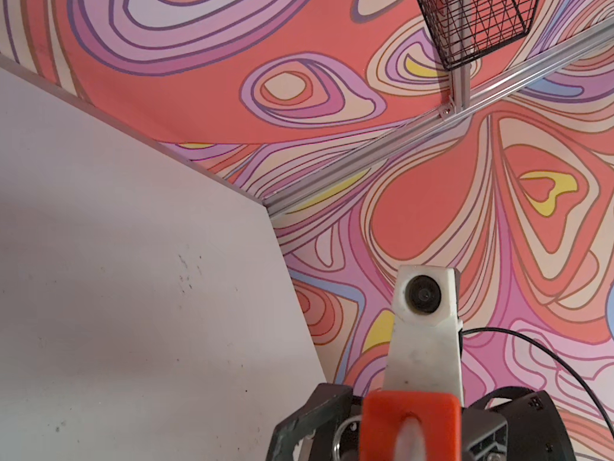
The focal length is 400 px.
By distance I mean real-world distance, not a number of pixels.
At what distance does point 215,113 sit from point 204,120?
0.02m

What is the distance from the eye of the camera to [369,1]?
0.54 metres

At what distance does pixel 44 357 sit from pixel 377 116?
1.986ft

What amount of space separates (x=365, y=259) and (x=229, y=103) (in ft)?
1.24

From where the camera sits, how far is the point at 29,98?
44.7 cm

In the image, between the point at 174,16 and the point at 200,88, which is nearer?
the point at 174,16

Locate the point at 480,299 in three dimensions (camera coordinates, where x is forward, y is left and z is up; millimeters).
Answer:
(706, -334, -124)

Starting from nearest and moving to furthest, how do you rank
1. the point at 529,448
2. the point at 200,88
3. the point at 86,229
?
the point at 529,448 → the point at 86,229 → the point at 200,88

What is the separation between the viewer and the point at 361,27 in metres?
0.57

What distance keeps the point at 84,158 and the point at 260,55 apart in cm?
24.0

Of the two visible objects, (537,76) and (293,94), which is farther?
(537,76)

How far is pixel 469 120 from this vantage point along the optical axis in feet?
2.58

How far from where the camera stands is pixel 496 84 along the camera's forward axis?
75.5 cm

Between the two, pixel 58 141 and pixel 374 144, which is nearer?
pixel 58 141

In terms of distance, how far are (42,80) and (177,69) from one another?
0.426ft

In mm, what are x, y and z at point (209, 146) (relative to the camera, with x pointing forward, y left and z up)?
(686, 140, 121)

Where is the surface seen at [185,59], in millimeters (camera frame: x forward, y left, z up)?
(539, 136, 191)

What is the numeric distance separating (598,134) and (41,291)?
0.85 meters

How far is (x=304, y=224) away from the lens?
891 mm

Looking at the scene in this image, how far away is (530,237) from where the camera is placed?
0.69 m

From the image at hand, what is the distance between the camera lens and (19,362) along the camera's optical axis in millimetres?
320

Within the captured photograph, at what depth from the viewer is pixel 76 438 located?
32.6 centimetres

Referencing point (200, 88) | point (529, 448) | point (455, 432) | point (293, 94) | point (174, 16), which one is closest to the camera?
point (455, 432)
